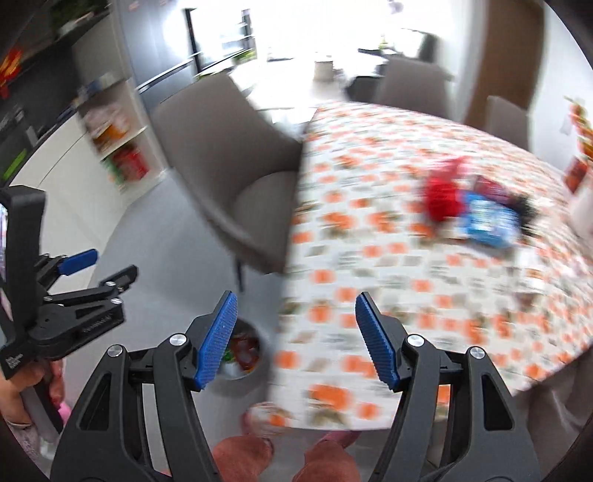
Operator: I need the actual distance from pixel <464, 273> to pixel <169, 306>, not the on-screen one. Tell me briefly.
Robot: The direct distance between pixel <464, 273> and pixel <169, 306> works out to 121.4 centimetres.
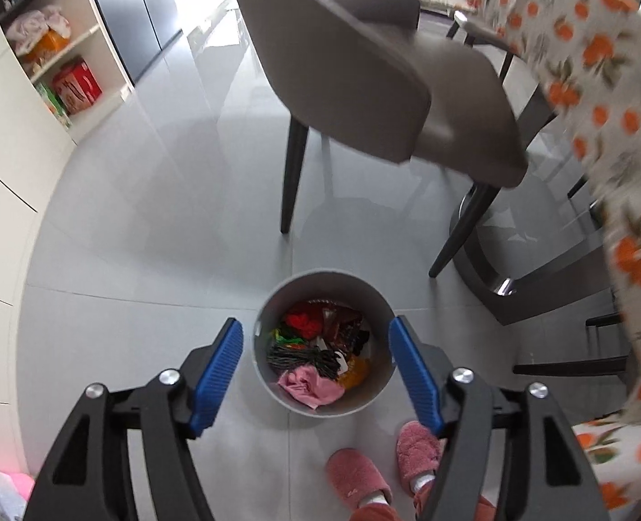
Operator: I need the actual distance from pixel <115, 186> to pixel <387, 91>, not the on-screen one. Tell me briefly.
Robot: The direct distance between pixel <115, 186> and pixel <387, 91> works out to 102.8 centimetres.
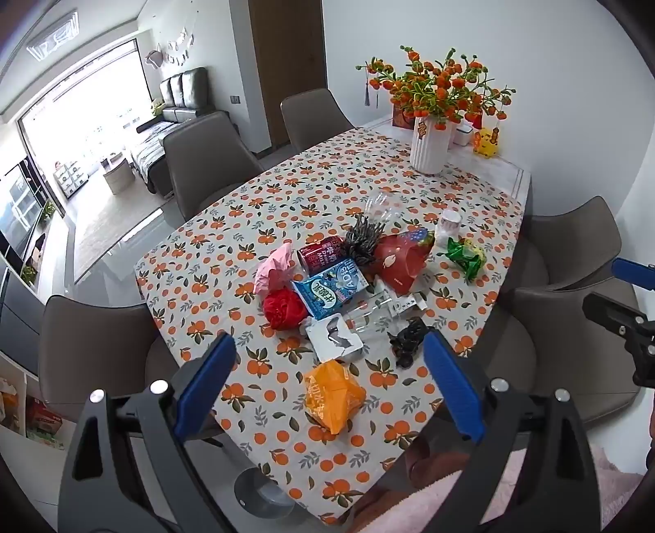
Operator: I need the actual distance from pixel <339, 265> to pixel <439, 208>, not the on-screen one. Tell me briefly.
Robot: The direct distance between pixel <339, 265> and pixel <439, 208> works out to 38.3 centimetres.
